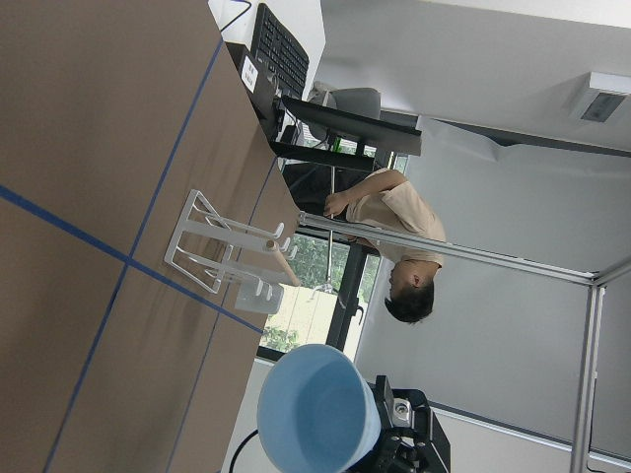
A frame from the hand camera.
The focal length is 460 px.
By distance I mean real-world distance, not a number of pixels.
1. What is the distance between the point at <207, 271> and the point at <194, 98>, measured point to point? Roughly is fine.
0.33 m.
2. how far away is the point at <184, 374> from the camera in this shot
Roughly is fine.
0.92 m.
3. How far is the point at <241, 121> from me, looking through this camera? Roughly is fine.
0.91 m.
